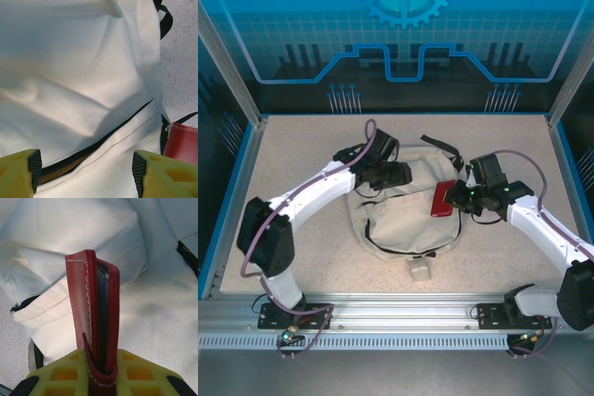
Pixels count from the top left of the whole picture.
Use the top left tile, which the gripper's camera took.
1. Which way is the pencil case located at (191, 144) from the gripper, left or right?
From what I can see, right.
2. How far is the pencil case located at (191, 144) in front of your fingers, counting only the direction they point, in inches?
Looks like 2.1 in.
